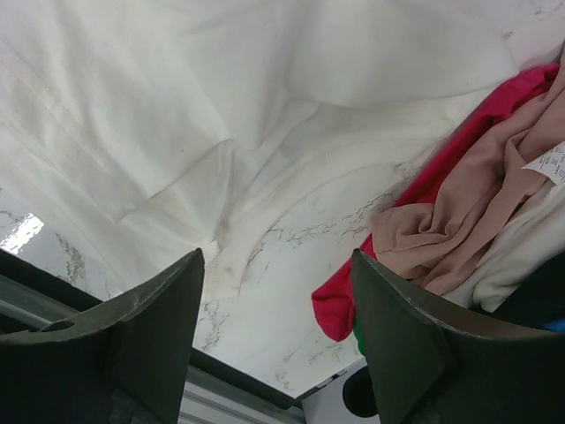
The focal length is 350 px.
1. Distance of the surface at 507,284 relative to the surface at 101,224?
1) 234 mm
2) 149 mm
1) 234 mm
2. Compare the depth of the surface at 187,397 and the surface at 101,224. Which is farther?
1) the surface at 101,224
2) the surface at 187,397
2) the surface at 187,397
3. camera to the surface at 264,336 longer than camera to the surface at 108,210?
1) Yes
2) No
1) Yes
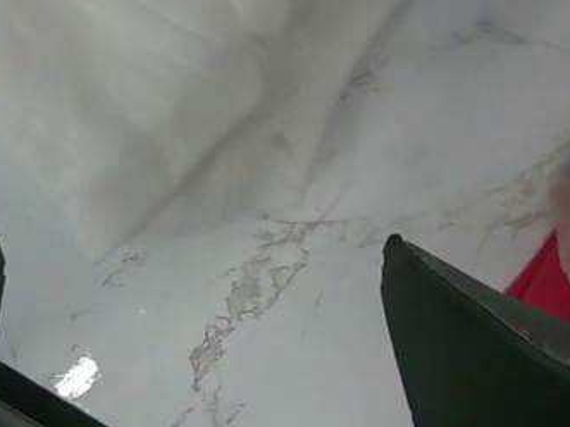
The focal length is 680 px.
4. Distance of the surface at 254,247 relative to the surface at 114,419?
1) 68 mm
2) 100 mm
2) 100 mm
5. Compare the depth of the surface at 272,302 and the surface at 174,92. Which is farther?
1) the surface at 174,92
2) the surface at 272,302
2) the surface at 272,302
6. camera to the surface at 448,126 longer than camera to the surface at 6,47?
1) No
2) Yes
2) Yes
